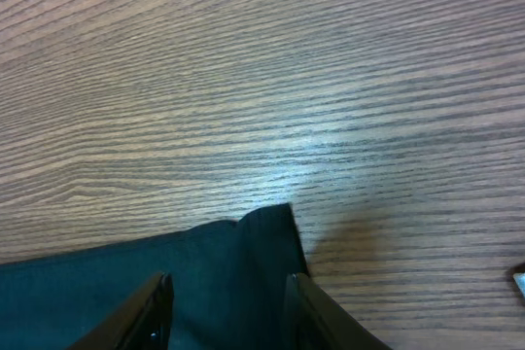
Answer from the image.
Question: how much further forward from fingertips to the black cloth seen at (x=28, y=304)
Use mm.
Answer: Approximately 63 millimetres.

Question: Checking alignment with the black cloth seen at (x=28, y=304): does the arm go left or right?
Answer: Confirmed: left.

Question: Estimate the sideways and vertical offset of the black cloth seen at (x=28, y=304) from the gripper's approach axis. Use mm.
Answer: Go 118 millimetres left and 76 millimetres down.

